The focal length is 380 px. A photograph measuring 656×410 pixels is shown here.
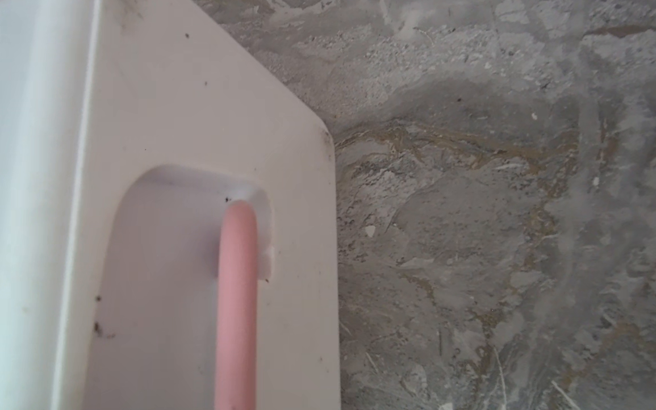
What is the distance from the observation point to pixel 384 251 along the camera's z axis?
0.696 feet

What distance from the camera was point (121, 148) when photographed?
8.0 cm

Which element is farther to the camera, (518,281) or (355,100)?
(355,100)

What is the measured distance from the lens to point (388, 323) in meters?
0.20

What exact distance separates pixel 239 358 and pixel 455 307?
0.15 metres

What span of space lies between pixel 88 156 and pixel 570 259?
0.20 meters

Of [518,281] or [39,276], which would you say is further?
[518,281]

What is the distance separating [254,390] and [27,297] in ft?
0.16

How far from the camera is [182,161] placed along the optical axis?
9.6 centimetres

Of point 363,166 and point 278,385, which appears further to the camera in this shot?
point 363,166

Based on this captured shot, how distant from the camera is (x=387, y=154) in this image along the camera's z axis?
22.7cm

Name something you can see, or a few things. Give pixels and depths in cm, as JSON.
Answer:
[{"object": "white-lidded blue plastic box", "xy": [67, 213], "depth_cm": 6.7}]

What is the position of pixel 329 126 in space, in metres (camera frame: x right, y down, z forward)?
(-0.002, -0.043, 0.239)

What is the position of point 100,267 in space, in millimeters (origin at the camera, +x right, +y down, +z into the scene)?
(-47, 12, 70)

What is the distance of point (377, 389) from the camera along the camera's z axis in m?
0.19

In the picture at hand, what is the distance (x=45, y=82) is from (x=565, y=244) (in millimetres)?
207

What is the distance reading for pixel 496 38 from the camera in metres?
0.23

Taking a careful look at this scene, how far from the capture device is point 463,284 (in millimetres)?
201
